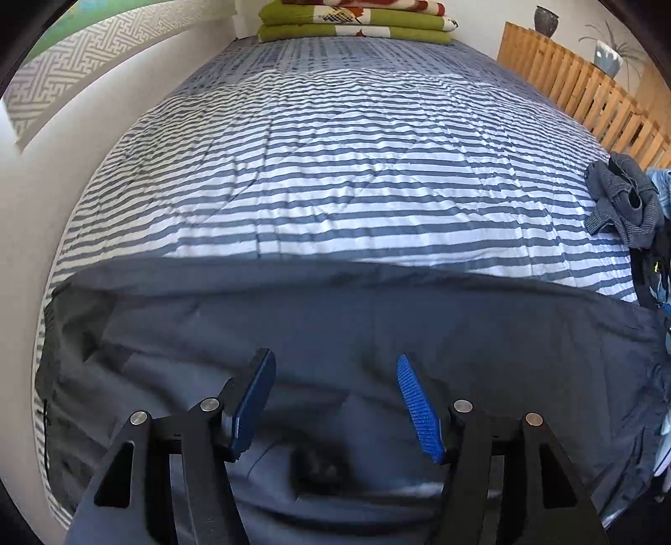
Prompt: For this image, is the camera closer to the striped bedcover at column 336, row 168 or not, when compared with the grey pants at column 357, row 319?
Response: no

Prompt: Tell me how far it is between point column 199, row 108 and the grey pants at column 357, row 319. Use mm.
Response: I get 553 mm.

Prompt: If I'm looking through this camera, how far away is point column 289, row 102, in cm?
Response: Roughly 38.0 cm from the viewpoint.

